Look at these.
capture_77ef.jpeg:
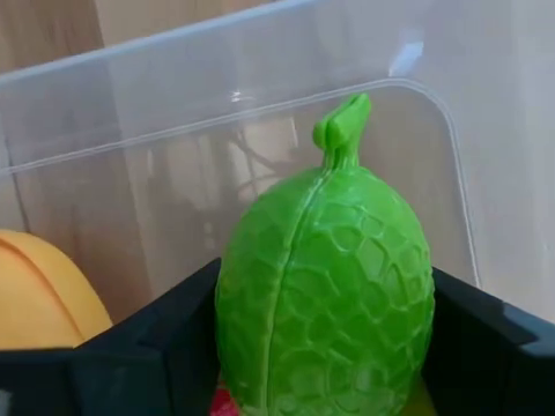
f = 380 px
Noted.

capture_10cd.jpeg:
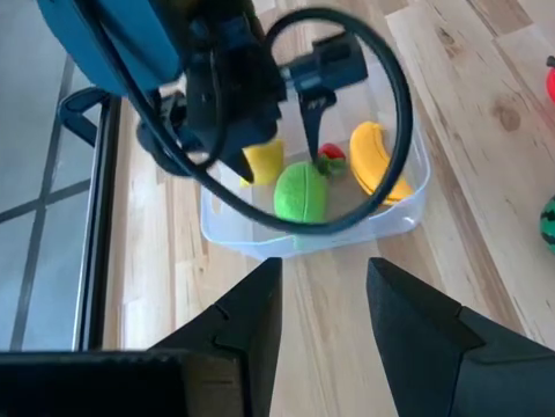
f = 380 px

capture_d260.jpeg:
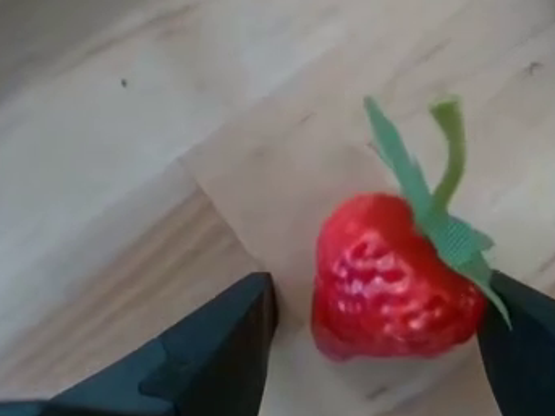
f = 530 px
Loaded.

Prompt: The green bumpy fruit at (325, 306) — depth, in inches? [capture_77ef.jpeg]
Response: about 2.6 inches

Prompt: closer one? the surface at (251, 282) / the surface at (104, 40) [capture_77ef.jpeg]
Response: the surface at (251, 282)

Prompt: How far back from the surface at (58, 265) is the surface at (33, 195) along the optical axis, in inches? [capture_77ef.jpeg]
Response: about 1.0 inches

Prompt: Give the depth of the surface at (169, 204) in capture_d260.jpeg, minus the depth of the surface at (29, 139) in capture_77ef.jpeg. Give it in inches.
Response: -1.1 inches

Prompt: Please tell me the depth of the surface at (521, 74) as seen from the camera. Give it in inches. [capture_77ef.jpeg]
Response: about 4.7 inches

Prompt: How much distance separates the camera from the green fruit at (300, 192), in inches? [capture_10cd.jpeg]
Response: about 13.9 inches

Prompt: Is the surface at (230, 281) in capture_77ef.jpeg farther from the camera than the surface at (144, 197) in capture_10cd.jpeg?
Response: nope

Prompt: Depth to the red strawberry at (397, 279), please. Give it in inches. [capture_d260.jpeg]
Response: about 3.6 inches

